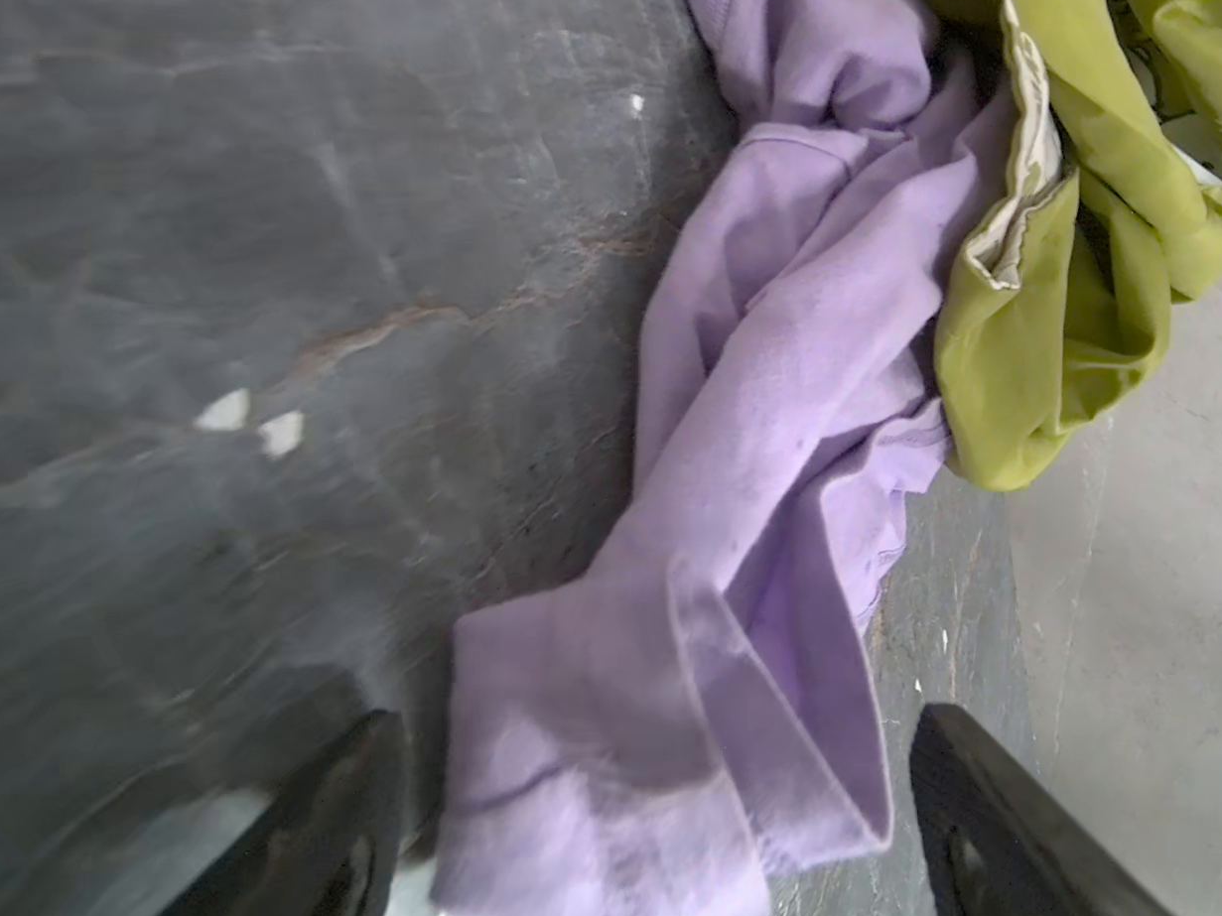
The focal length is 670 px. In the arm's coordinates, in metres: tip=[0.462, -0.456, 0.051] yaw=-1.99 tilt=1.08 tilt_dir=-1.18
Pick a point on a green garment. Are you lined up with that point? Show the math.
Green garment: at (1155, 16)
Going straight down, the gripper lands at: (656, 761)
Error right in the image ~ 0.165 m
Error up in the image ~ 0.184 m
Image right, in the arm's axes = (cos(yaw), sin(yaw)) = (cos(-1.99), sin(-1.99)) = (-0.407, -0.913)
Image up, in the arm's axes = (-sin(yaw), cos(yaw)) = (0.913, -0.407)
Move = error right * image right + error up * image up = 0.165 * (-0.407, -0.913) + 0.184 * (0.913, -0.407) = (0.101, -0.226) m
Target = tip + move = (0.462, -0.456) + (0.101, -0.226) = (0.563, -0.682) m
Distance to move = sqrt(0.101**2 + (-0.226)**2) = 0.248 m
Lined up (within 0.02 m)? 0.248 >= 0.02, so no
